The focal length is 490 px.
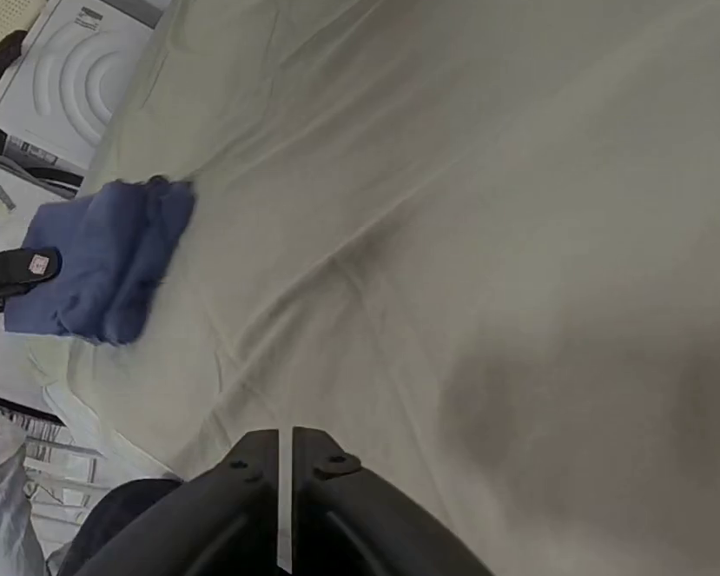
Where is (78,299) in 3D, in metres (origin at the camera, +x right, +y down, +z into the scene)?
(-0.251, 0.016, 0.395)

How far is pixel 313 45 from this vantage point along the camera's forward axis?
1.082 feet

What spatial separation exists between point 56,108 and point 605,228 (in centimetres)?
140.8

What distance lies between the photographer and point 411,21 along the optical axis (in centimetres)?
24.7

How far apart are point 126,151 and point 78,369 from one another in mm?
399

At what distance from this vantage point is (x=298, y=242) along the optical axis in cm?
25.9

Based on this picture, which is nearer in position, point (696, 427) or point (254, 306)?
point (696, 427)

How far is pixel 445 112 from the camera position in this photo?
0.21 m

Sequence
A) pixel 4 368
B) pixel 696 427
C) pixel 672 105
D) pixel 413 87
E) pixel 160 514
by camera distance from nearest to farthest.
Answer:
pixel 160 514 < pixel 696 427 < pixel 672 105 < pixel 413 87 < pixel 4 368

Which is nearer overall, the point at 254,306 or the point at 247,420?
the point at 247,420

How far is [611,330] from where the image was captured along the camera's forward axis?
0.424 ft

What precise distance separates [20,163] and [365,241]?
1.33 metres

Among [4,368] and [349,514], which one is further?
[4,368]

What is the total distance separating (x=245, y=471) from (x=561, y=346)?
3.77 inches

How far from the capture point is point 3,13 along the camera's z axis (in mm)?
1147

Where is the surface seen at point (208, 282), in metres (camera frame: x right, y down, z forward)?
(-0.102, -0.002, 0.324)

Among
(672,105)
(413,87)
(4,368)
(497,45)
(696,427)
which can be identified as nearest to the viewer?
(696,427)

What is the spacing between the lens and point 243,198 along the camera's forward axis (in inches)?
12.89

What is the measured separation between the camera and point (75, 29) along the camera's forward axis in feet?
3.78

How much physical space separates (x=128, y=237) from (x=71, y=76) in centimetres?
112.4

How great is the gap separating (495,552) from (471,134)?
15.1 centimetres

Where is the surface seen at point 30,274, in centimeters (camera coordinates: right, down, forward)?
(-32.9, -0.5, 42.2)

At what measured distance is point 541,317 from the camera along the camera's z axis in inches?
5.79
